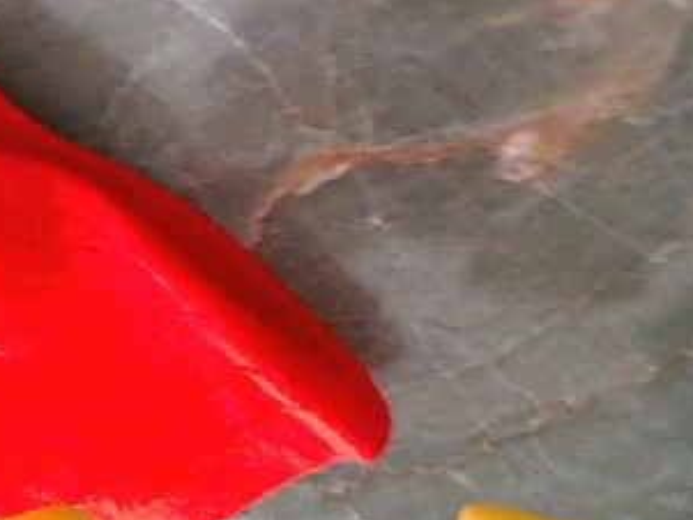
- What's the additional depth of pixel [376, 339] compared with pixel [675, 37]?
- By about 2.4 centimeters.
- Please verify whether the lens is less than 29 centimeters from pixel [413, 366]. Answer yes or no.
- yes
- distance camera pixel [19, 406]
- I'd estimate 12.0 centimeters.
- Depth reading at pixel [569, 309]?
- I'd estimate 11.7 centimeters.
